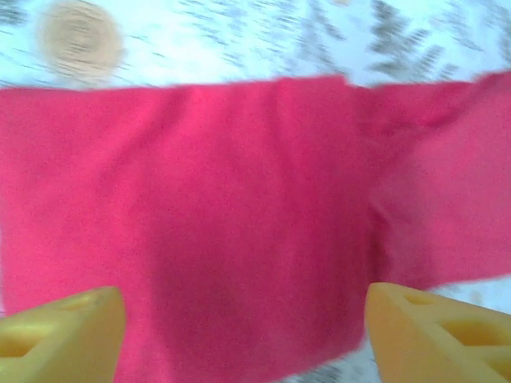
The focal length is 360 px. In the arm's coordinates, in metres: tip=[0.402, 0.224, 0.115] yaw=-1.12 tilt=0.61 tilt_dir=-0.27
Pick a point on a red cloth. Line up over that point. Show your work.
Red cloth: pixel (243, 209)
Going straight down, the gripper lands at: (171, 246)
Offset right in the image ≈ 0.038 m
Offset up in the image ≈ 0.015 m
Image right, in the arm's axes = (cos(yaw), sin(yaw)) = (cos(-1.12), sin(-1.12)) = (0.436, -0.900)
Image up, in the arm's axes = (-sin(yaw), cos(yaw)) = (0.900, 0.436)
Move = offset right · image right + offset up · image up = 0.038 · (0.436, -0.900) + 0.015 · (0.900, 0.436) = (0.030, -0.028) m
Target = tip + move = (0.402, 0.224) + (0.030, -0.028) = (0.432, 0.196) m
Length of the move = √(0.030² + (-0.028)²) = 0.041 m
Lined up to begin with (within 0.02 m)? 0.041 ≥ 0.02, so no
